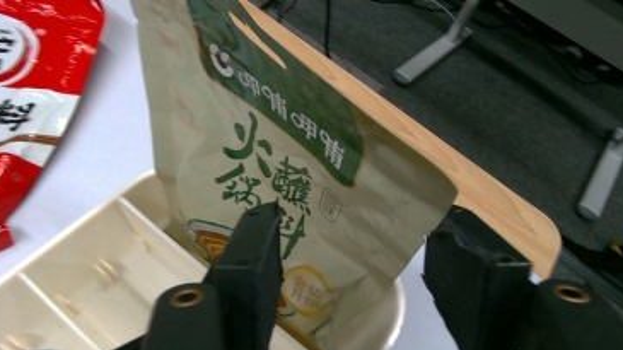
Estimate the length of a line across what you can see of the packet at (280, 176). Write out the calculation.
Real size ≈ 12.8 cm
Endpoints: (142, 63), (398, 273)
Size in pixels = √((398 - 142)² + (273 - 63)²) = 331 px
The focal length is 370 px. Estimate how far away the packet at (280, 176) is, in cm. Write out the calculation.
Depth = focal length · real size / size in pixels = 370 · 12.8 / 331 = 14.3 cm
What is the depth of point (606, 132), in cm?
148.0
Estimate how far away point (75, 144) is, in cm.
25.0
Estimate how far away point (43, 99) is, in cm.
25.0
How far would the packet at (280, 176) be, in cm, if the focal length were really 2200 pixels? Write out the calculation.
Depth = focal length · real size / size in pixels = 2200 · 12.8 / 331 = 85.1 cm
